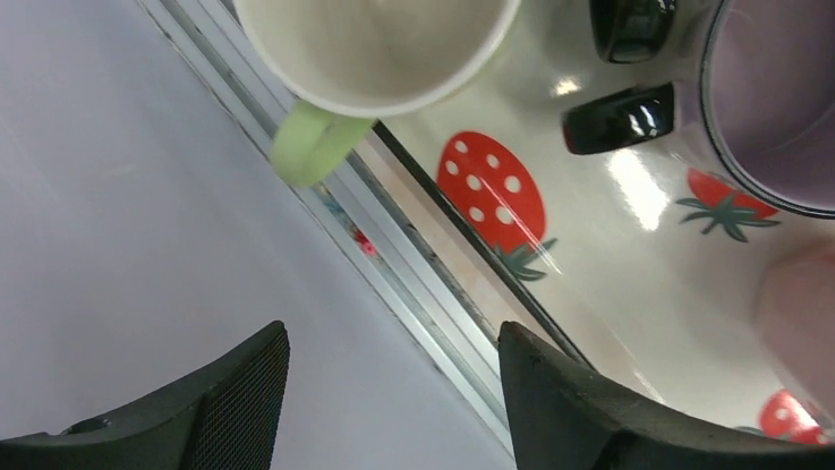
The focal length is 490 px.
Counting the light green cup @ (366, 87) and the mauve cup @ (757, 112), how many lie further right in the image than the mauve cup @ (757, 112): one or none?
None
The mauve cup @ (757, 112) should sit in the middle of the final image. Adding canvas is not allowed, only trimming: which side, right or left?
Left
